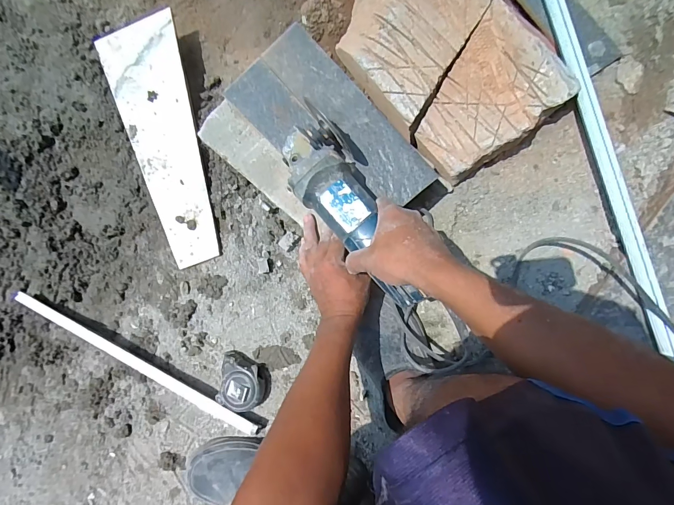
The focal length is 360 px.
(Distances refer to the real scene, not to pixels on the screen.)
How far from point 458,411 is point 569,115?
0.557 metres

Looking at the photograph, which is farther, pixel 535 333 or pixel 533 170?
pixel 533 170

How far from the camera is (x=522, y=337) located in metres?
0.282

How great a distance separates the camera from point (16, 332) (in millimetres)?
651

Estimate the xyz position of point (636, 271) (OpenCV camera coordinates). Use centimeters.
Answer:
(39.5, 2.4, 47.2)

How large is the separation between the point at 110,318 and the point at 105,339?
1.46 inches

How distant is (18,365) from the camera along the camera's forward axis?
649mm

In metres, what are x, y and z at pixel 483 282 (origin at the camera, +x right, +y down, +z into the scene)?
(0.126, 0.025, 0.308)

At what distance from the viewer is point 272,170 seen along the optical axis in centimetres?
51.7

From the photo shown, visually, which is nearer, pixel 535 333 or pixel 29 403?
pixel 535 333

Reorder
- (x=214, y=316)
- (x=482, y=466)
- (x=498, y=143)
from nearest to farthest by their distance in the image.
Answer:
(x=482, y=466) < (x=498, y=143) < (x=214, y=316)

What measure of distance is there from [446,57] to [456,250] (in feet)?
0.911

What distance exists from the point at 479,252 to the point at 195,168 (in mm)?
480

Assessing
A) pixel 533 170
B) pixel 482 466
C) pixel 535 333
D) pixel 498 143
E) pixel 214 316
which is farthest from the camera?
pixel 214 316

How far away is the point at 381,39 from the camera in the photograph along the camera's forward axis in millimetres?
503

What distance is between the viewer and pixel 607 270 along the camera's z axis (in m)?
0.499

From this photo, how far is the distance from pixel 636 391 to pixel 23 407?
2.859 ft

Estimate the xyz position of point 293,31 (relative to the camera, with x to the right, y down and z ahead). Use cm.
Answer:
(-6.1, -31.3, 50.6)

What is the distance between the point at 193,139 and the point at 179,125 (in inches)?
1.32

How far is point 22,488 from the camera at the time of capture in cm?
63.0

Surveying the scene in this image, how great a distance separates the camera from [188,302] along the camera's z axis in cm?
61.1

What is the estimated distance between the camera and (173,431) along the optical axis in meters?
0.592

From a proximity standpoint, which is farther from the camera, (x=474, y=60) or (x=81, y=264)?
(x=81, y=264)
